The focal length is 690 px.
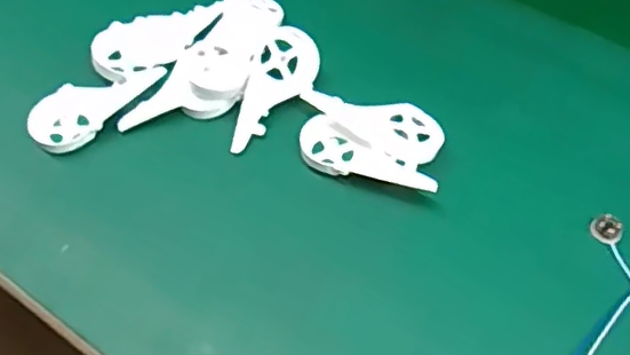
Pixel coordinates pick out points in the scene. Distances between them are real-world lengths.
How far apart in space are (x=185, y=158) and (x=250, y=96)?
60mm

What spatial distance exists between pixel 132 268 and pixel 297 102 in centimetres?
15.3

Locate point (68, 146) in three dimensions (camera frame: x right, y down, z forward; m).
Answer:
(-0.167, -0.021, 0.464)

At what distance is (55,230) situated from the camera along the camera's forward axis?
43.2 centimetres

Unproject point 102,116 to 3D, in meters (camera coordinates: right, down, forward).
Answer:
(-0.148, -0.042, 0.477)

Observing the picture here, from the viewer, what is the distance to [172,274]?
41.7 centimetres

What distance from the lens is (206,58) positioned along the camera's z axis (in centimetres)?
47.1

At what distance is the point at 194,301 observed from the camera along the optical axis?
0.404 m

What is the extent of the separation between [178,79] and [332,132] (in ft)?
0.372

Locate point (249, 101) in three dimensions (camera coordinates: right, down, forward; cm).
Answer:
(-4.4, -5.1, 46.2)

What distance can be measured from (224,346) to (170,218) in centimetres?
9.6

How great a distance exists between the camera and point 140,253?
42.5 centimetres

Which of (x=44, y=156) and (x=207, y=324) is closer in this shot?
(x=207, y=324)

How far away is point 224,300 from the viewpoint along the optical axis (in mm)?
405

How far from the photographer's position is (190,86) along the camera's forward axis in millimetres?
468

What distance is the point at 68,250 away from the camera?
0.425 meters

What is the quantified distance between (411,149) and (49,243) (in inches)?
9.16

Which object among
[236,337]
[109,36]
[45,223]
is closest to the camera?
[236,337]

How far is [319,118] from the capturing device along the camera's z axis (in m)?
0.460

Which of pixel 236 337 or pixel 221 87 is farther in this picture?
pixel 221 87

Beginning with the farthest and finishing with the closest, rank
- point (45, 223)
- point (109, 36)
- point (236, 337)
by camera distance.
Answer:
1. point (109, 36)
2. point (45, 223)
3. point (236, 337)

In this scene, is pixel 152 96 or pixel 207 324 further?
pixel 152 96

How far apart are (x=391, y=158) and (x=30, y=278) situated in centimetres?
23.1
